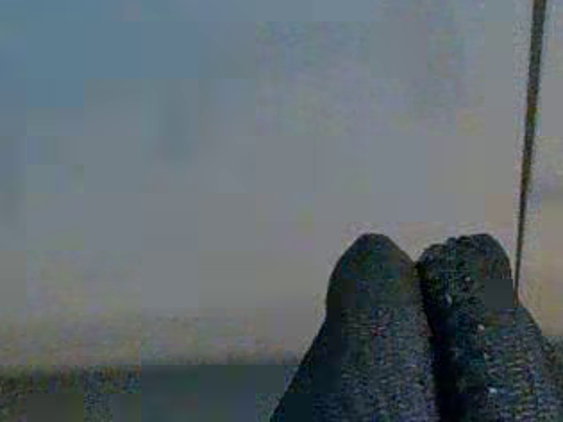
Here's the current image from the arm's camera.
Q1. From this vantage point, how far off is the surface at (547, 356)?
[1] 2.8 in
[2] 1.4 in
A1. 1

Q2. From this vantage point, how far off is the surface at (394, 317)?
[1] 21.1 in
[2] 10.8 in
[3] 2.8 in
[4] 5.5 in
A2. 3

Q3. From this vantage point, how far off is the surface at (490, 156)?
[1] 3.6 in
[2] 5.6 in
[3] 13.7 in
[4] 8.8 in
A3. 3

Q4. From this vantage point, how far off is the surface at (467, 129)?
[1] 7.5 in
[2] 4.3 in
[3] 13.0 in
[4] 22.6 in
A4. 3

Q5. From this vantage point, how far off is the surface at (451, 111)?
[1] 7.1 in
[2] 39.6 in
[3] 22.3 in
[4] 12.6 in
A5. 4

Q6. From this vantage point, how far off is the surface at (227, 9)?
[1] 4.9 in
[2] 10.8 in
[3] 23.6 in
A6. 2

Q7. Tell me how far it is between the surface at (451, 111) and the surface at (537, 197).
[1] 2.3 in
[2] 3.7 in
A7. 2

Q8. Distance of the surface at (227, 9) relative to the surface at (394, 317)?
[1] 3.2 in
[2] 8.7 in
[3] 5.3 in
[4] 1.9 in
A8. 2

